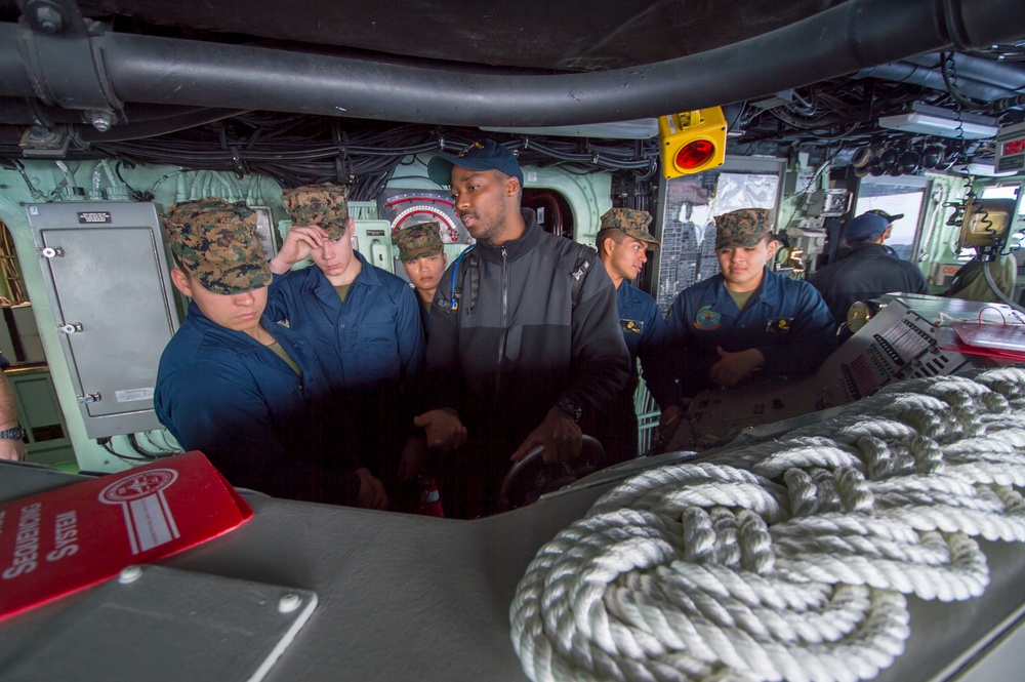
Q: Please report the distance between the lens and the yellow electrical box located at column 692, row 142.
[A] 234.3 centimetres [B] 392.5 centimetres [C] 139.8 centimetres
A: C
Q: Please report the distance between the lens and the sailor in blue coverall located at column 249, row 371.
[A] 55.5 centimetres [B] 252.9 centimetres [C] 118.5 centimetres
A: C
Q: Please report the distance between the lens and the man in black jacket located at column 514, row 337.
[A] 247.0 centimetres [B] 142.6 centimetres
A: B
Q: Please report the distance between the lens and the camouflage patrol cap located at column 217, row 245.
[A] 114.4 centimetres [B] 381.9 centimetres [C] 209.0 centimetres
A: A
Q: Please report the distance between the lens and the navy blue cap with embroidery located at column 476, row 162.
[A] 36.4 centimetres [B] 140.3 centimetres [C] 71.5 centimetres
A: B
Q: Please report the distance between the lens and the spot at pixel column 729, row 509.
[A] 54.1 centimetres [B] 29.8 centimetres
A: A
